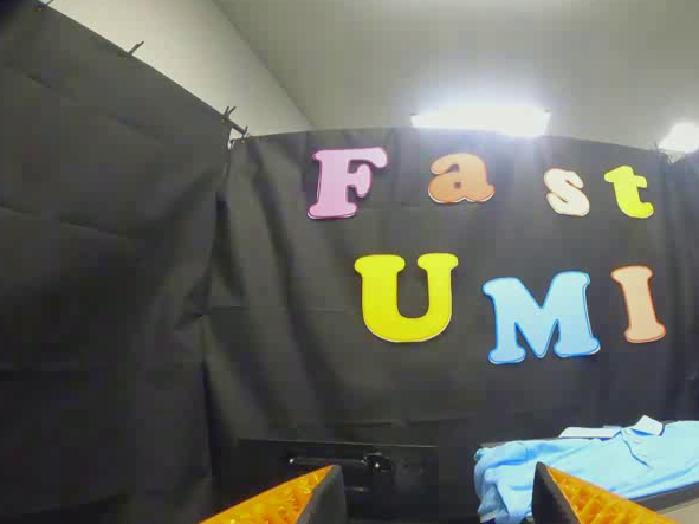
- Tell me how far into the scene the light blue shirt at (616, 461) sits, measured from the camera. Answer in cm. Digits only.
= 31
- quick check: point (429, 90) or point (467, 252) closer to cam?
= point (467, 252)
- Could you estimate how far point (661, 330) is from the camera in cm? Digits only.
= 96
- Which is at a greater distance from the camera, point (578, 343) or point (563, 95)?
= point (563, 95)
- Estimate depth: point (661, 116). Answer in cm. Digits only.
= 227
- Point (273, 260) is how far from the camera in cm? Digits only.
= 122
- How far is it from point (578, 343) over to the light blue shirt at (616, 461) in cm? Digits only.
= 82
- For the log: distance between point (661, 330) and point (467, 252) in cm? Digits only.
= 75
